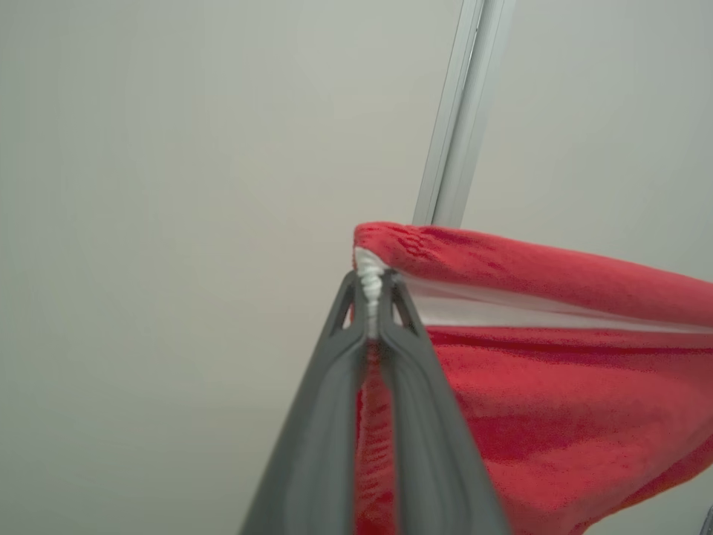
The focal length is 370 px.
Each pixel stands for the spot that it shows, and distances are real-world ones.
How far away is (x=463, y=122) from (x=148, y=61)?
33.7 centimetres

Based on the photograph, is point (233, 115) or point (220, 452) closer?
point (233, 115)

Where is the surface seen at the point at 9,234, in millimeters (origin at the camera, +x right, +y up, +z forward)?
(-308, 29, 329)

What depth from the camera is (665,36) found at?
0.480m

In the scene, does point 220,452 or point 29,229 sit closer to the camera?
point 29,229

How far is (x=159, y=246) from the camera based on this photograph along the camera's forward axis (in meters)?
0.366

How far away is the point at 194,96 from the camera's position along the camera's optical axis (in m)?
0.349

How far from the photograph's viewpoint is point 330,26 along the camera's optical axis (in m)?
0.370

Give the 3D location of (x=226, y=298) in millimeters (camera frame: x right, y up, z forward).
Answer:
(-136, -32, 393)

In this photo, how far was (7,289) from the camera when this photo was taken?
33.7 centimetres

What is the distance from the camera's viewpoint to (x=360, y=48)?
383 mm

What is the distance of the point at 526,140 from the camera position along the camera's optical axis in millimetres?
459

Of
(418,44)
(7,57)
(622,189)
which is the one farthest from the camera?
(622,189)

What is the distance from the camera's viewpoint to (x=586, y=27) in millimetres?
447

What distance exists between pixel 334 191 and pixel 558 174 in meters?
0.319

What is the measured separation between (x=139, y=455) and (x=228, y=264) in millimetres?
224

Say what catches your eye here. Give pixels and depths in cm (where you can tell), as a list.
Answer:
- red garment (575, 402)
- pale wall (128, 185): 34.8 cm

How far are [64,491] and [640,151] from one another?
2.792 feet
